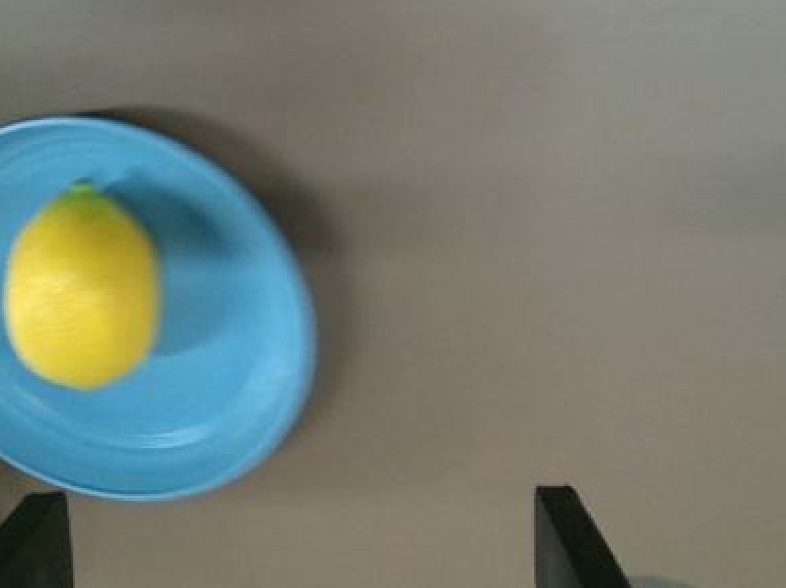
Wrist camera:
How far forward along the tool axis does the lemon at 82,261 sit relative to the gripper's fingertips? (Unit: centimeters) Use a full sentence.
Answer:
Moving straight along its axis, the tool tip reaches the level of the lemon at 82,261 after 15.5 cm.
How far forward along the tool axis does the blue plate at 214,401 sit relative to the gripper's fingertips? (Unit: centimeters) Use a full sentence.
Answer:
Moving straight along its axis, the tool tip reaches the level of the blue plate at 214,401 after 21.9 cm.
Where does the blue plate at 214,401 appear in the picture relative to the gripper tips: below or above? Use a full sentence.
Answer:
In the picture, the blue plate at 214,401 is above the gripper tips.
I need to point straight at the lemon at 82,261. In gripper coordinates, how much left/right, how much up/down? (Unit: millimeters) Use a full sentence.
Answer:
To center the lemon at 82,261 on the tool axis, the gripper moves 98 mm to the left and 23 mm up.
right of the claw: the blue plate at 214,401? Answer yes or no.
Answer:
No.
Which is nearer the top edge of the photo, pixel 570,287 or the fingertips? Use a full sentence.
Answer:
Pixel 570,287 is nearer the top of the photo than the fingertips.
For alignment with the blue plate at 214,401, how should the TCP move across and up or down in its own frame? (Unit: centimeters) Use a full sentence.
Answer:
In the tool frame, pointing the fingers straight at the blue plate at 214,401 calls for a shift of 5.7 cm to the left and 5.9 cm down.
